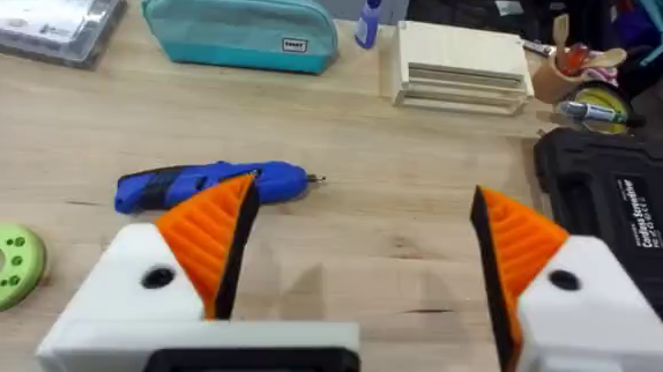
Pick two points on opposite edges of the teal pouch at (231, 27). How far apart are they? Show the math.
Physical size ≈ 24.5 cm
Opposite edges: (145, 20), (336, 36)
Size in pixels = √((336 − 145)² + (36 − 20)²) = 192 px
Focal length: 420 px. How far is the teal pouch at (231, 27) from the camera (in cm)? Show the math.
Depth = focal length × physical size ÷ size in pixels = 420 × 24.5 ÷ 192 = 53.6 cm
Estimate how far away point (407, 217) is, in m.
0.532
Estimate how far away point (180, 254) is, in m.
0.162
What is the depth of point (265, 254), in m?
0.483
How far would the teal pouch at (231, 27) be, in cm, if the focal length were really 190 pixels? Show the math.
Depth = focal length × physical size ÷ size in pixels = 190 × 24.5 ÷ 192 = 24.2 cm
